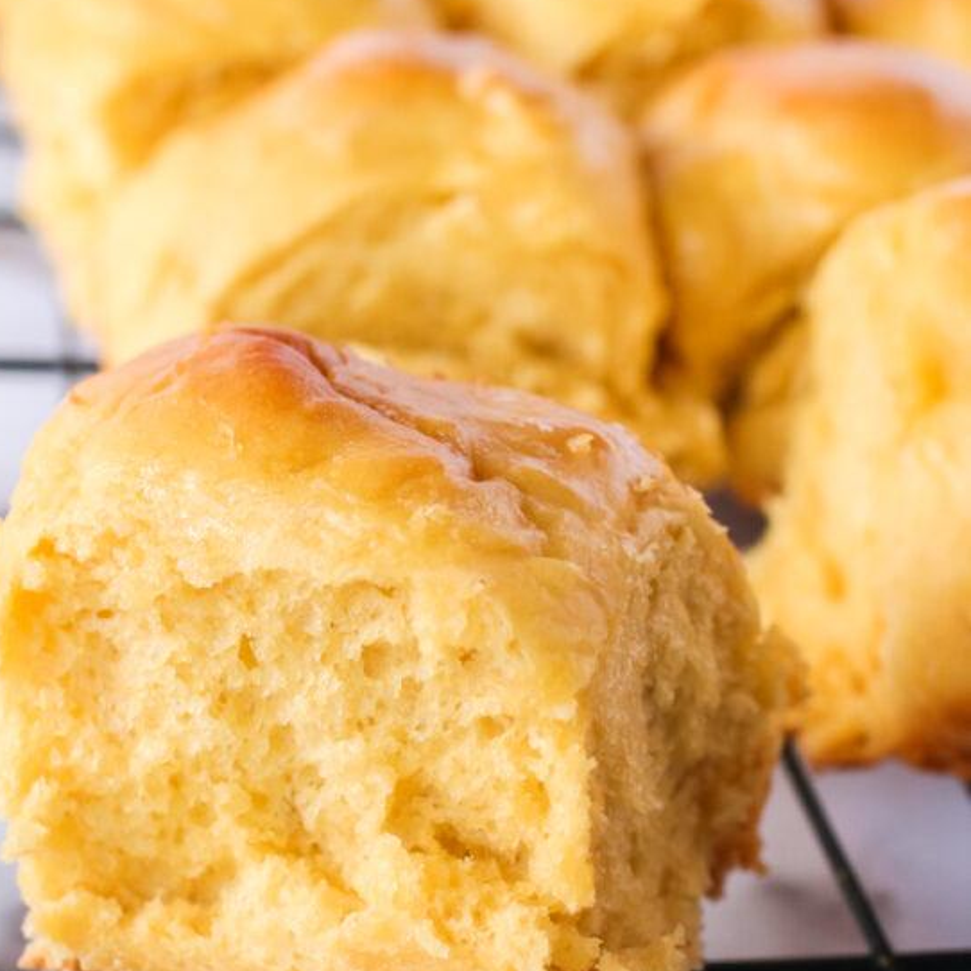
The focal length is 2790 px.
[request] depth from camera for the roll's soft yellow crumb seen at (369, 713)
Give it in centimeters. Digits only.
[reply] 24.6
